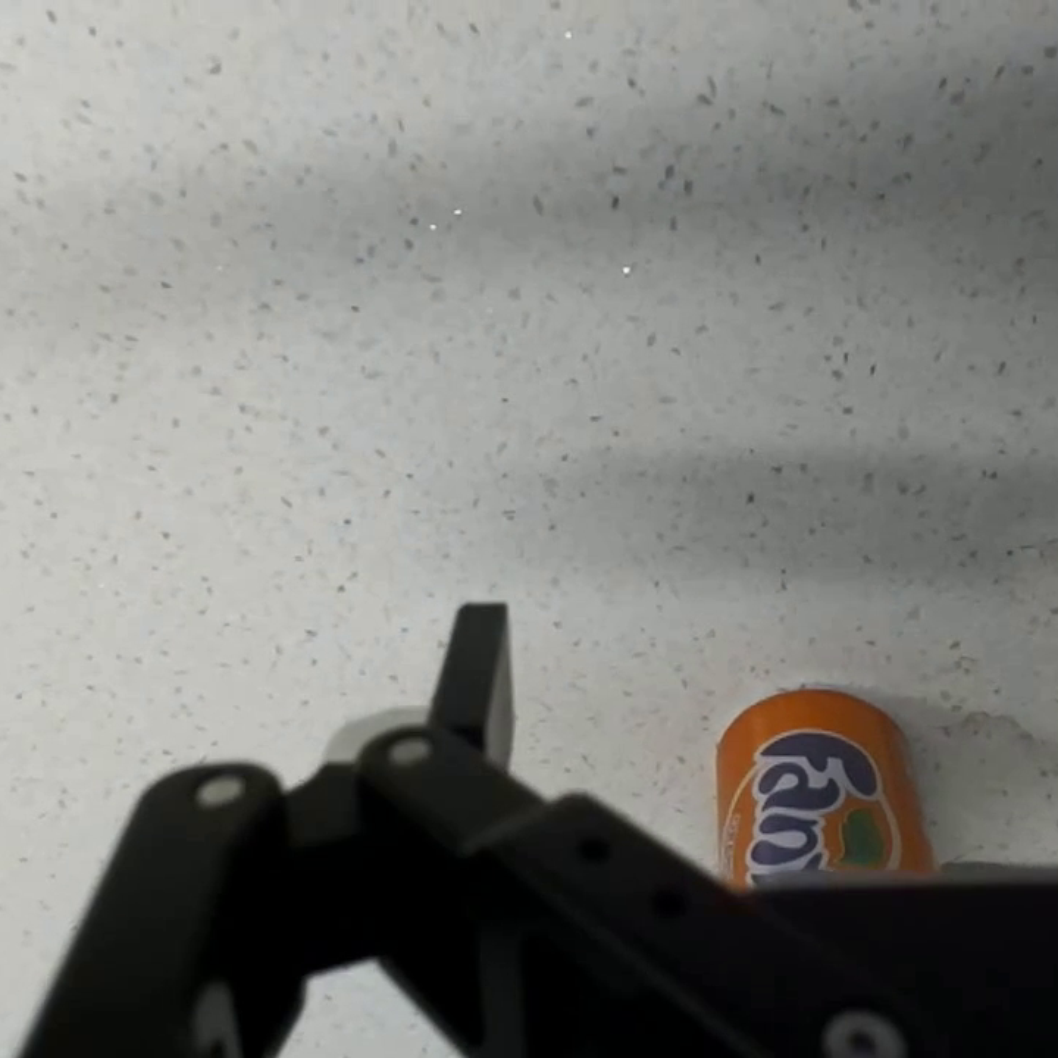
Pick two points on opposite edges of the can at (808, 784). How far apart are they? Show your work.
True span ~ 5.5 cm
Opposite edges: (715, 791), (913, 777)
Span in pixels = sqrt((913 - 715)**2 + (791 - 777)**2) = 198 px
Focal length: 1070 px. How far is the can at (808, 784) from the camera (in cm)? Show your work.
Depth = focal length * true span / span in pixels = 1070 * 5.5 / 198 = 29.7 cm
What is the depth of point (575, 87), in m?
0.234
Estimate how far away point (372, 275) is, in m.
0.260
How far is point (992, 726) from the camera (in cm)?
31.4
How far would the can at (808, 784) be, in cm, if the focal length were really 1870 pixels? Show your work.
Depth = focal length * true span / span in pixels = 1870 * 5.5 / 198 = 51.9 cm
